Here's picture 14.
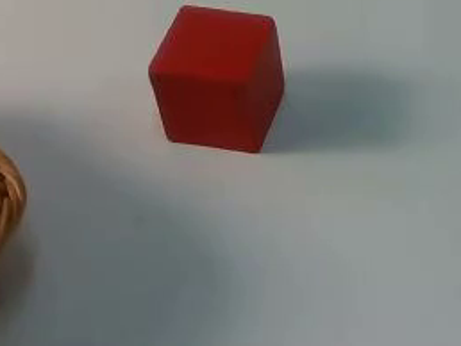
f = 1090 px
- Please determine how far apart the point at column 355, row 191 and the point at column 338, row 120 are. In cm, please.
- 4.9 cm
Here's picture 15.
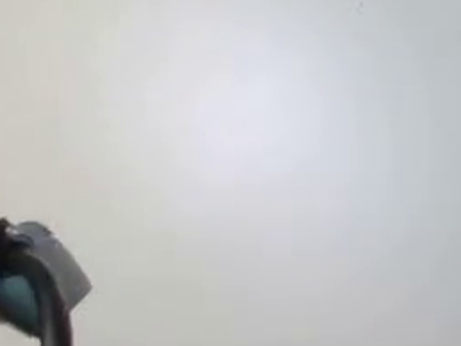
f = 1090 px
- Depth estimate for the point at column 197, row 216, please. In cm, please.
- 57.2 cm
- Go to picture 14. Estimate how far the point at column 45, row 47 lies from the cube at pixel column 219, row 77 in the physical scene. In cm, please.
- 14.8 cm
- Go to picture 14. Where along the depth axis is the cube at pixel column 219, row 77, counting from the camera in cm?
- 50.4 cm
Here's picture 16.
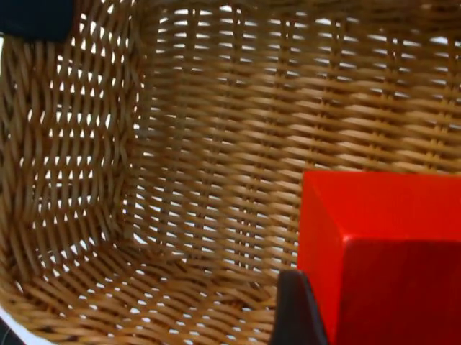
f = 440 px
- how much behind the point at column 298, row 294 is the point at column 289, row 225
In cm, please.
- 13.9 cm
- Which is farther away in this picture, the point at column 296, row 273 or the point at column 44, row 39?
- the point at column 44, row 39
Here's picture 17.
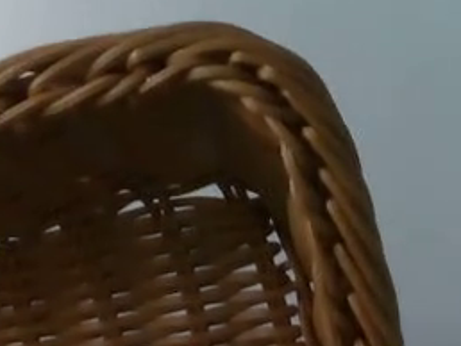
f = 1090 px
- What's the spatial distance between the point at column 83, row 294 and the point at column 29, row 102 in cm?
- 8.9 cm
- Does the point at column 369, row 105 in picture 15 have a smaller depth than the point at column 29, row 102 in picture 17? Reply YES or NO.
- NO
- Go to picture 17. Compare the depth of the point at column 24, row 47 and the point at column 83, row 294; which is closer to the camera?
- the point at column 83, row 294
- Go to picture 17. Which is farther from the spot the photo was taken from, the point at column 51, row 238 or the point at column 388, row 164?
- the point at column 388, row 164
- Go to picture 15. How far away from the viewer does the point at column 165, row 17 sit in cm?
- 64.0 cm
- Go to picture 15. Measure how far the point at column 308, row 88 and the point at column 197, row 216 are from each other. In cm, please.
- 9.0 cm
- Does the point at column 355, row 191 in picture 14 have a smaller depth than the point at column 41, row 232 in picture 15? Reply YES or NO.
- NO
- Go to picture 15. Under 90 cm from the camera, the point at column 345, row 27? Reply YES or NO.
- YES
